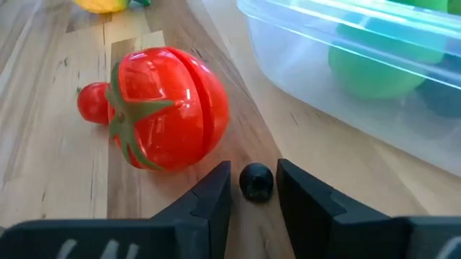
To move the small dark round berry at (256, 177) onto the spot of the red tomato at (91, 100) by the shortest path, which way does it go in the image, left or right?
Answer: left
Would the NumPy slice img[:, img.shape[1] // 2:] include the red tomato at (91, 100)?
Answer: no
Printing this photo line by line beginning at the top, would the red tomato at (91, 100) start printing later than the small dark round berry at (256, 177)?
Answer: no
